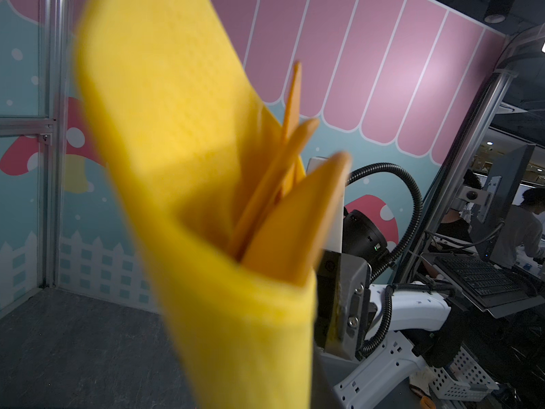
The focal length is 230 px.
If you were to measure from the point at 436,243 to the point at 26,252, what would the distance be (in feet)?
3.659

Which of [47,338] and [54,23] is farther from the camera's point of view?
[47,338]

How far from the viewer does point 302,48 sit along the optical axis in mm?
524

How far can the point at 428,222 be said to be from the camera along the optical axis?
24.62 inches

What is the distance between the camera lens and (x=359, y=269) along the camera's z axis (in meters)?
0.169

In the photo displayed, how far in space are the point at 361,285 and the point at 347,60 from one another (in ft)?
1.753

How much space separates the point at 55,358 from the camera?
0.523 metres

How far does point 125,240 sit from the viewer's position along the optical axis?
0.678 meters

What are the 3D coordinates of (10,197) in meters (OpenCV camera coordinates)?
(-0.608, -0.016, 0.543)

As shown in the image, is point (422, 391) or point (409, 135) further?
point (422, 391)

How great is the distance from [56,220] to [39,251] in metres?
0.095

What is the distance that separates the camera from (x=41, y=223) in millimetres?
633

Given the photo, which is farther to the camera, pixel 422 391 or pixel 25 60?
pixel 422 391

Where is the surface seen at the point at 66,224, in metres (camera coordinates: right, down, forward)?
(-0.585, 0.052, 0.663)

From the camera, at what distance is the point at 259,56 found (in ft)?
1.738

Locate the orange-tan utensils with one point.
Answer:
(285, 226)

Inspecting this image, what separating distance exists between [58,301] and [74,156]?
36.9 cm

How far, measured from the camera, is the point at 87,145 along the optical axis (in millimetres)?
599
